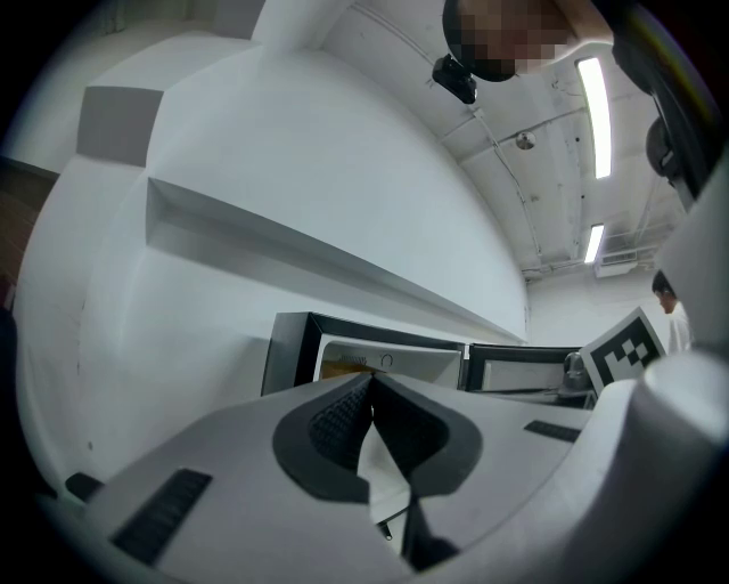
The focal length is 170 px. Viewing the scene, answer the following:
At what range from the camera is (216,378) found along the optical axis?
408 mm

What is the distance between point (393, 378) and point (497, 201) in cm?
273.9

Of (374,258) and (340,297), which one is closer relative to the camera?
(374,258)

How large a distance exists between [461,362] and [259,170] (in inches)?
30.87

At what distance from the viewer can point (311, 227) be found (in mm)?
494

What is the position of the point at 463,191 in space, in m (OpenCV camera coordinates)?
(0.900, -0.930, 1.356)

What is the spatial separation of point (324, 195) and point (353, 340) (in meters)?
0.506

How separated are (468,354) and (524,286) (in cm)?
447.7

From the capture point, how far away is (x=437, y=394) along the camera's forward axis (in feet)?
0.251

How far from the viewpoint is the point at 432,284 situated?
0.826 metres

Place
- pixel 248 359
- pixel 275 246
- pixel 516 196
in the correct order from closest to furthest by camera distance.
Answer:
pixel 248 359 < pixel 275 246 < pixel 516 196

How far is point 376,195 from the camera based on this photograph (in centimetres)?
67.2

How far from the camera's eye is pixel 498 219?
212.3cm

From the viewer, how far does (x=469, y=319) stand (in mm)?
1357

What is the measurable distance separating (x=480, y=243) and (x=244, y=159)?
175.0 cm

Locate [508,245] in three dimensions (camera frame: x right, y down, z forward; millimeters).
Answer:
(2477, -779, 2458)

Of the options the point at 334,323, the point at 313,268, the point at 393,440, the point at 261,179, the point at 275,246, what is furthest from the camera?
the point at 313,268

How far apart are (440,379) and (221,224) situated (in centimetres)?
82.9

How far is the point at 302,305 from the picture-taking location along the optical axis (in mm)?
612

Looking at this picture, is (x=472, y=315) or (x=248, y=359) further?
(x=472, y=315)

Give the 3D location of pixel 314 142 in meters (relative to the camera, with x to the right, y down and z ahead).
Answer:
(-0.198, -0.567, 0.521)

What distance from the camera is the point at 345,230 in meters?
0.565

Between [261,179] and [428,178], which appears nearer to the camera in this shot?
[261,179]
